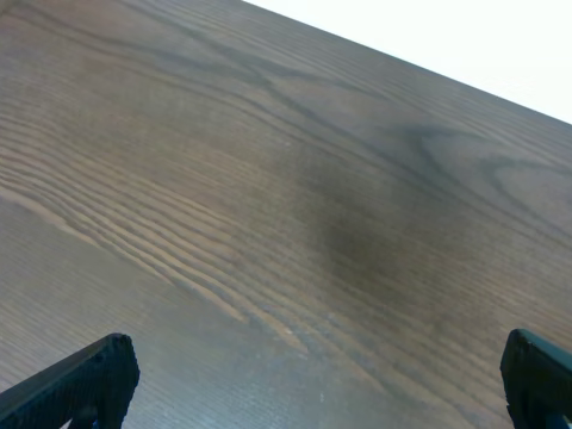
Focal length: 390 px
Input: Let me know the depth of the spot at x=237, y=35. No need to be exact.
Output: 48 cm.
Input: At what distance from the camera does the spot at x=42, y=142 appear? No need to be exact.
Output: 43 cm.
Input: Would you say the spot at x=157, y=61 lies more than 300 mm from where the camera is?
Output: Yep.
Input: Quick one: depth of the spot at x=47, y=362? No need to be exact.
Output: 34 cm.
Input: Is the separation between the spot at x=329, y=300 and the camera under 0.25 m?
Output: Nope.
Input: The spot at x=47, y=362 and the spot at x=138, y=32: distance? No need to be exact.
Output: 38 cm.
